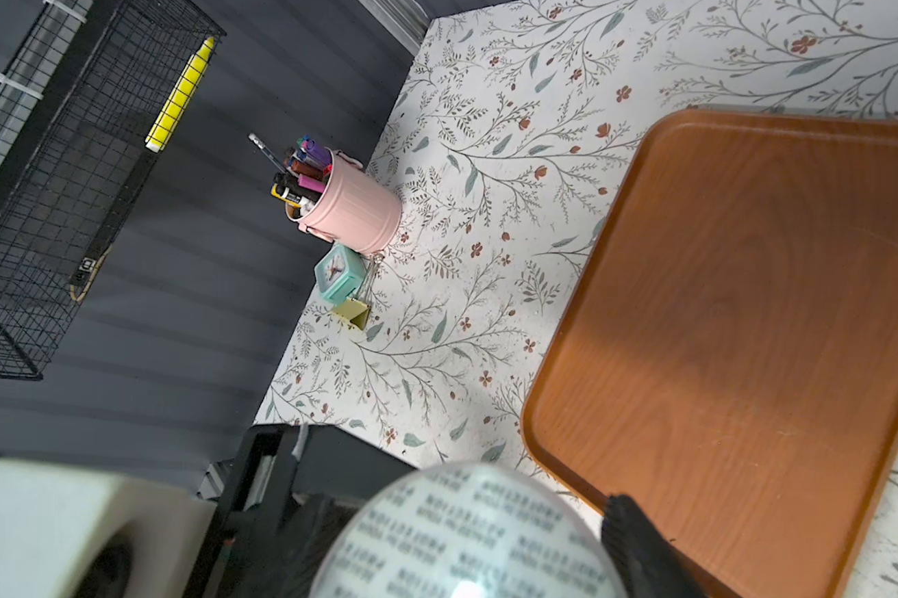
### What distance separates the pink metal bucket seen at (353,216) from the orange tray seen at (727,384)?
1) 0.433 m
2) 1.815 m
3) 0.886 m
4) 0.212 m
1)

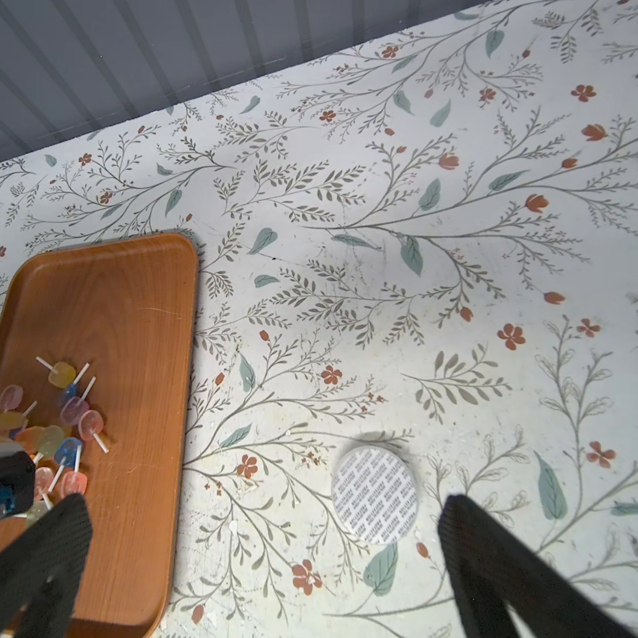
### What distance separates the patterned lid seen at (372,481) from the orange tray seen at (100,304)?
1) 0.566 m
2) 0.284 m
2)

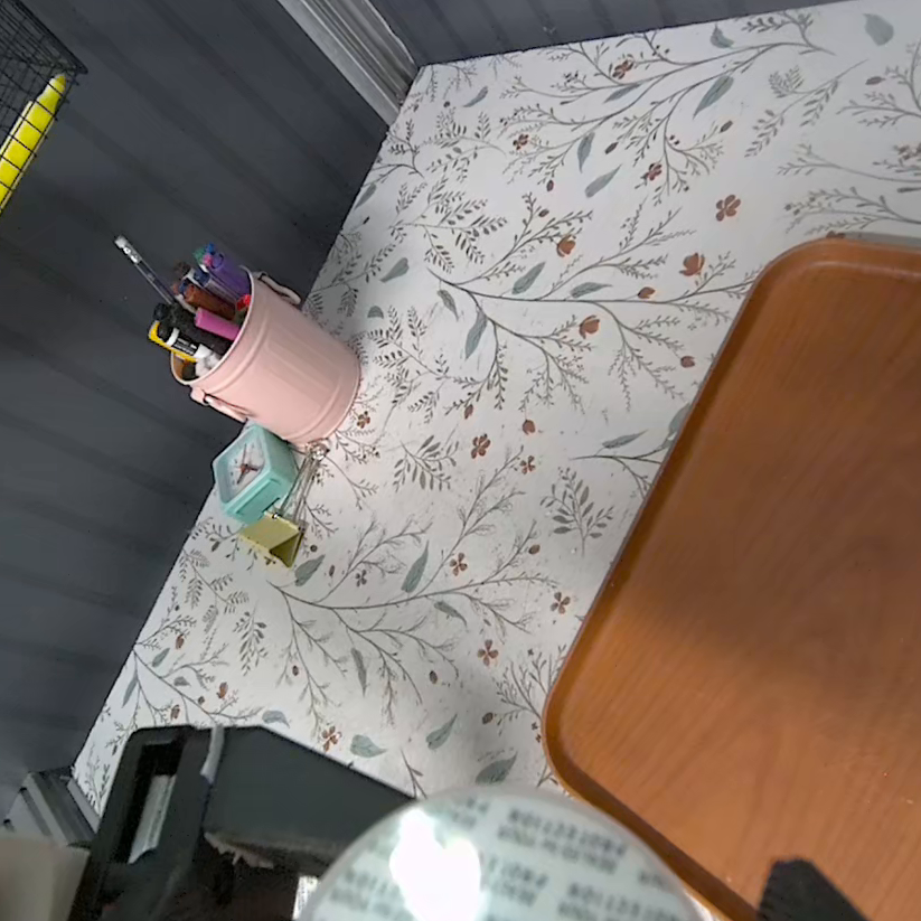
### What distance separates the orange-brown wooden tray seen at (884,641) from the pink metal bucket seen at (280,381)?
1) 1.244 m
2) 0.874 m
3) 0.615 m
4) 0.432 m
4)

